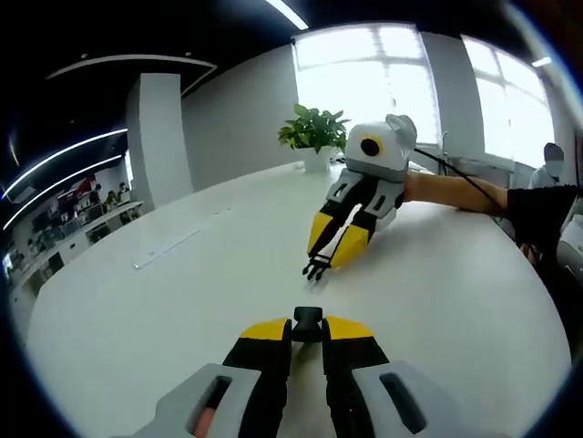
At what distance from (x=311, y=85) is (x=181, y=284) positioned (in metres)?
2.52

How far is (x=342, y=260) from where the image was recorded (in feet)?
0.60

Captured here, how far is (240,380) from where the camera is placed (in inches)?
1.95

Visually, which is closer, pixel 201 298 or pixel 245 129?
pixel 201 298

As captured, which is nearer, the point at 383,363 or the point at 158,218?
the point at 383,363

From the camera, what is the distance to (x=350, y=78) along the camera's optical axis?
1.73m

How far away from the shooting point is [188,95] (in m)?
2.25

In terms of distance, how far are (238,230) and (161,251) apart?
0.15m

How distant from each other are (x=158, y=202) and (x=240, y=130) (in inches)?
57.85

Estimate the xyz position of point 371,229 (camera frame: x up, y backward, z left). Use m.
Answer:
(0.002, -0.190, -0.072)

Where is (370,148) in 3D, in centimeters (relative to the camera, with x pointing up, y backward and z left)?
(9.3, -19.5, -7.8)

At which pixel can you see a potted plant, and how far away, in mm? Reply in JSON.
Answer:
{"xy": [316, 133], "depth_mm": 818}

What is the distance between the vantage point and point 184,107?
2363 millimetres

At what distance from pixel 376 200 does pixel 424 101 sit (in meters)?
2.43

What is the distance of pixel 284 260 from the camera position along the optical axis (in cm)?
22.5

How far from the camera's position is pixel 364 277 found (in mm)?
178

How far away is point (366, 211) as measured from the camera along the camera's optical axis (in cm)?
19.9

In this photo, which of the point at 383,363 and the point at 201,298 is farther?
the point at 201,298
